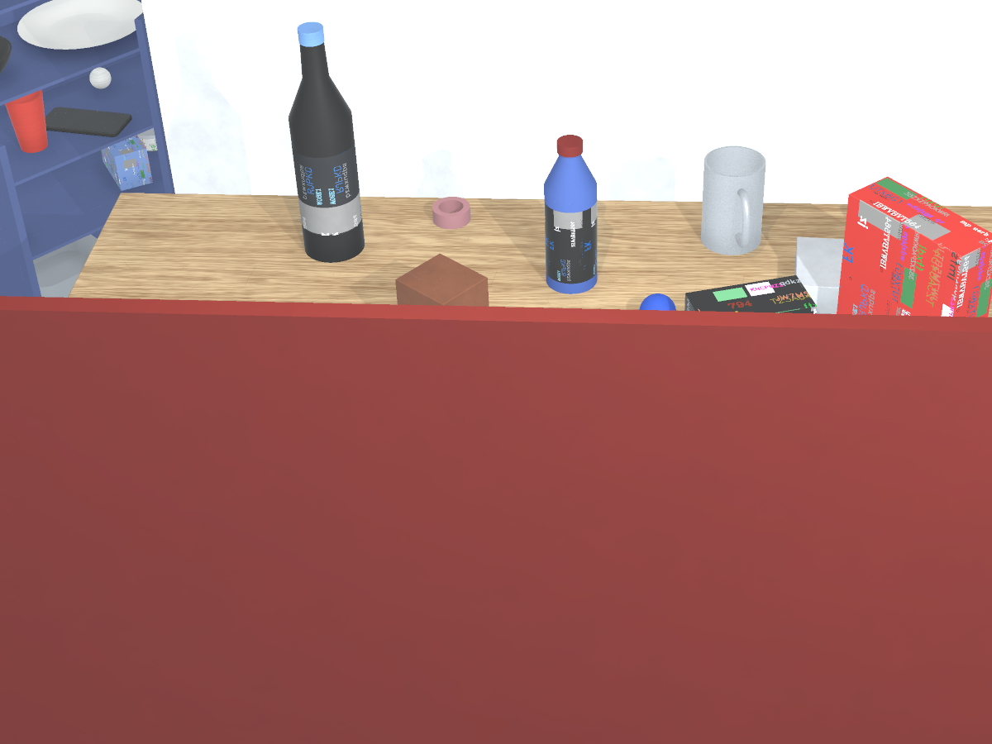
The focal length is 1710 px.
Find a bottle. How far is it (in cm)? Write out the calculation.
Pixel: (324, 158)
Endpoints: (310, 21), (335, 262)
Size in the image = sqrt((335 - 310)**2 + (262 - 21)**2) = 242 px
True size ~ 30.7 cm
Distance from the camera = focal length * true size / size in the image = 1710 * 30.7 / 242 = 216.9 cm
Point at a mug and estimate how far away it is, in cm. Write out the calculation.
Pixel: (732, 200)
Endpoints: (729, 255), (735, 147)
Size in the image = sqrt((735 - 729)**2 + (255 - 147)**2) = 108 px
True size ~ 13.3 cm
Distance from the camera = focal length * true size / size in the image = 1710 * 13.3 / 108 = 210.6 cm
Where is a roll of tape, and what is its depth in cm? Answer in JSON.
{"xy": [451, 218], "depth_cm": 217.0}
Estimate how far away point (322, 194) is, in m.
2.068
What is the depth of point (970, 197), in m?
2.457
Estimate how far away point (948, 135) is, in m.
2.401
